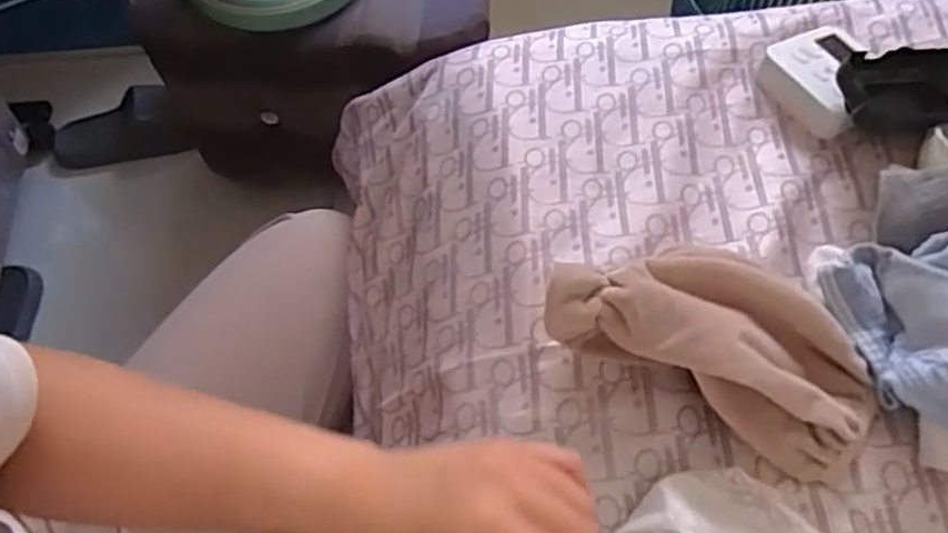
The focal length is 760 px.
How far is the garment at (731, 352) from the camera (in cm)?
41.6
